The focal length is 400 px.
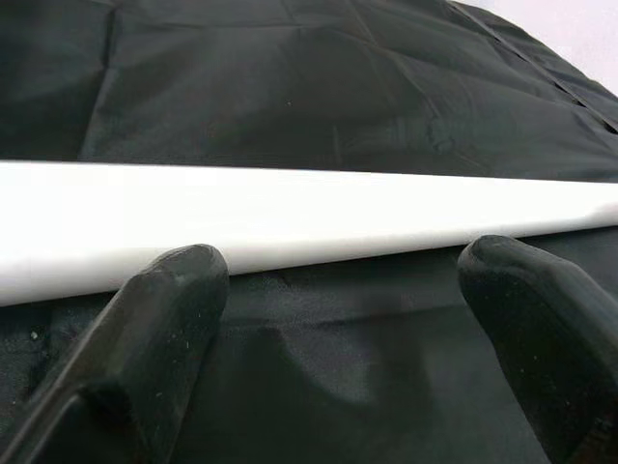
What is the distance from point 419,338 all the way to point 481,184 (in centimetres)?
6.7

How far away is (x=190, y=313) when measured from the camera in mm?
76

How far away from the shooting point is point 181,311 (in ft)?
0.234

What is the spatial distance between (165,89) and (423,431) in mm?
164

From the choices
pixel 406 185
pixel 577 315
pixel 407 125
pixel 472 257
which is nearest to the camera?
pixel 577 315

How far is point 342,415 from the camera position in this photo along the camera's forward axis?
0.108 m

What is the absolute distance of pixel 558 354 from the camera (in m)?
0.065

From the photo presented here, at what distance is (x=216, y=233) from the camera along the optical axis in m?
0.107

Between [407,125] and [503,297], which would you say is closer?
[503,297]

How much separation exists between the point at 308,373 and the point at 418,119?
6.48 inches

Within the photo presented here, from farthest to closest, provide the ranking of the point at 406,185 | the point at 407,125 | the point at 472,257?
the point at 407,125 → the point at 406,185 → the point at 472,257

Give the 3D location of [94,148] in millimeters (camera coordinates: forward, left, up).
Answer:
(136, 78, 28)

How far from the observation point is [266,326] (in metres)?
0.121

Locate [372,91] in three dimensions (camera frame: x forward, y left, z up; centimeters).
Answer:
(22.8, -3.3, 8.0)

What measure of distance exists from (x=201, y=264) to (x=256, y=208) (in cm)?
3.3

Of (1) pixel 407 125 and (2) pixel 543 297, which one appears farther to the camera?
(1) pixel 407 125

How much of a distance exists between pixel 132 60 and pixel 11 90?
5.4cm

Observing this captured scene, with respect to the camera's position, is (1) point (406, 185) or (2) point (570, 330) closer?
(2) point (570, 330)

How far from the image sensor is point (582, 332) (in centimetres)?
6.0

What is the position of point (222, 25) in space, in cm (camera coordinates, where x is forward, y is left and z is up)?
(23.2, 5.5, 12.1)

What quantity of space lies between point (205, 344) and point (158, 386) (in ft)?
0.075

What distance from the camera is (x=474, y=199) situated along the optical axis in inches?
5.85

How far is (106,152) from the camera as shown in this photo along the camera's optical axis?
137mm
